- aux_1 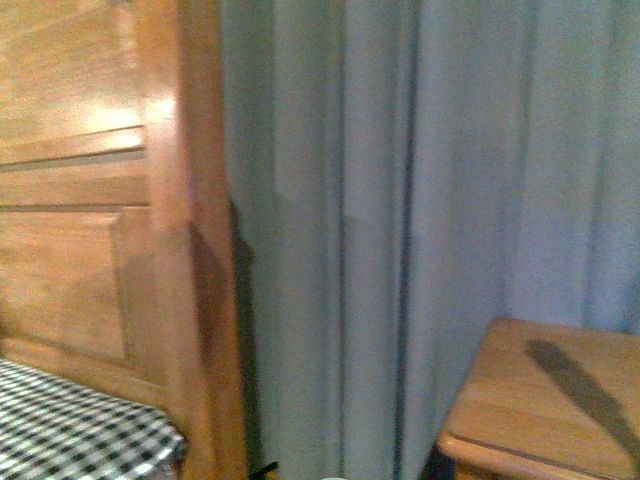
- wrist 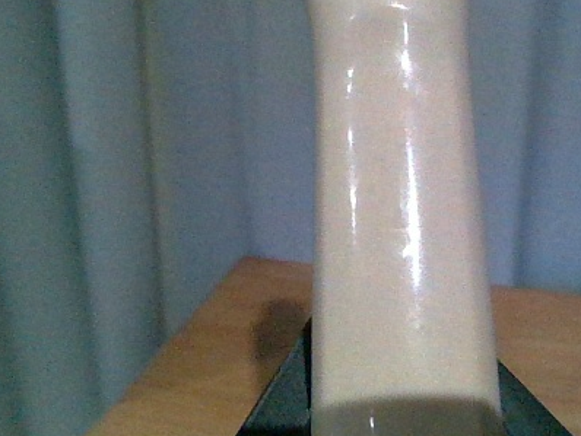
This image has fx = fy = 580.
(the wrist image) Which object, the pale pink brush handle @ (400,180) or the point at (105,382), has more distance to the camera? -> point at (105,382)
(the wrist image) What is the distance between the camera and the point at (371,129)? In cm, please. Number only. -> 7.8
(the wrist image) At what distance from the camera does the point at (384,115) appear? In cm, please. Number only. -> 7.8
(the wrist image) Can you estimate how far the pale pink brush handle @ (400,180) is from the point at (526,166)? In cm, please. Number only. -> 56.1
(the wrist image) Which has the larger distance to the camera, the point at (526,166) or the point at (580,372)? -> point at (526,166)
